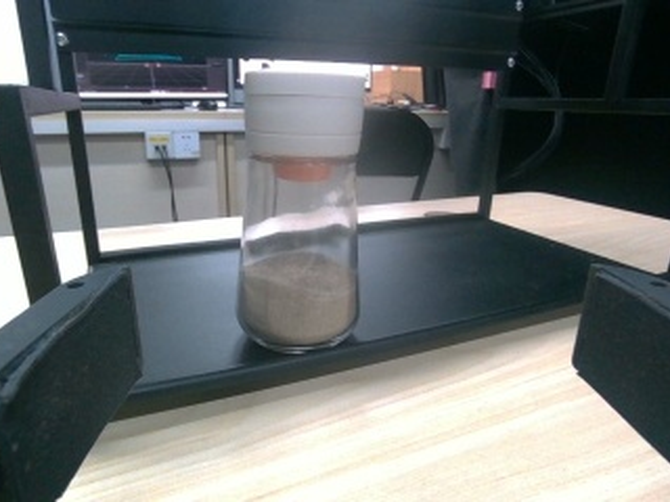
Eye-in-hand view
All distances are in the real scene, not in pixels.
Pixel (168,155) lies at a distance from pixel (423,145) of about 869 mm.
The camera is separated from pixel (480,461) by 191 mm.
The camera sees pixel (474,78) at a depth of 1573 mm.
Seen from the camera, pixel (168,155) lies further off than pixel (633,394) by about 1442 mm.
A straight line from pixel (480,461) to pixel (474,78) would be 1594 mm long.
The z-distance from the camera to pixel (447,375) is 252 mm.
